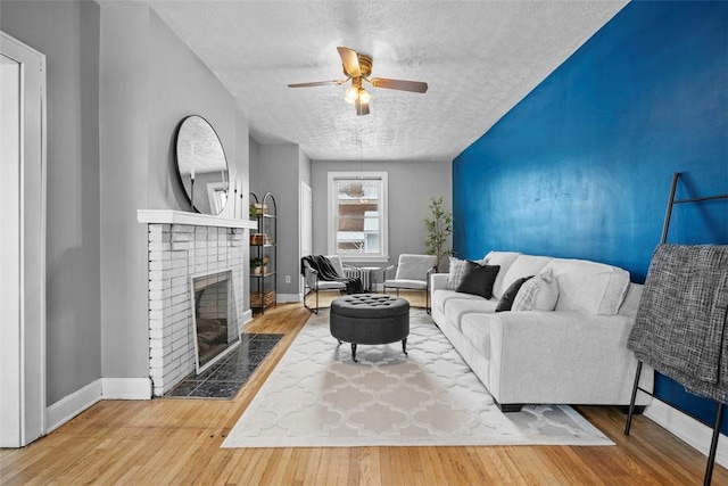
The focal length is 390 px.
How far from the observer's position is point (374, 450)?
80.4 inches

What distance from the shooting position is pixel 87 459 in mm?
1970

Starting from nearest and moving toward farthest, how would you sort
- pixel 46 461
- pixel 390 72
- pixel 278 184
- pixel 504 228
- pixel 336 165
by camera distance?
1. pixel 46 461
2. pixel 390 72
3. pixel 504 228
4. pixel 278 184
5. pixel 336 165

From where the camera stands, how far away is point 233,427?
2.29 meters

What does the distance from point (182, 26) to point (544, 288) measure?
3.26 m

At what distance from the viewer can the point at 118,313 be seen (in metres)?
2.68

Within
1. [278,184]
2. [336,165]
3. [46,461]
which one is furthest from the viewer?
[336,165]

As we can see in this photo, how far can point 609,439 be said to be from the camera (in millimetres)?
2148

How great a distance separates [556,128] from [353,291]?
11.3ft

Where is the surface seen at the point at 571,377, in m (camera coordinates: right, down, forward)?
(1.27, 0.82, 2.37)

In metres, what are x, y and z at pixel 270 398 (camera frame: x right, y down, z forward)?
(-0.64, 1.07, 2.67)

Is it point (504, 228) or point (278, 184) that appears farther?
point (278, 184)

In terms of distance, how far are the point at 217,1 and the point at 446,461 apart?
3.10 metres

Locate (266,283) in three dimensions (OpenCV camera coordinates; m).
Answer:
(-1.57, 0.66, 6.26)

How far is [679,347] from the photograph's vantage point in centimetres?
185

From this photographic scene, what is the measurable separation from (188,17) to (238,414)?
9.03 feet

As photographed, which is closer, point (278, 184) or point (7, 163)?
point (7, 163)

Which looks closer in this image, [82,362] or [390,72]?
[82,362]

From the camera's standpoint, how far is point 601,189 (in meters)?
2.93

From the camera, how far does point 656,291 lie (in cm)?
205

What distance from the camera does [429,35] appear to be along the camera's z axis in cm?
300

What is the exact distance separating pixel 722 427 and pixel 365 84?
368 cm

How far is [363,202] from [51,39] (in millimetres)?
5939
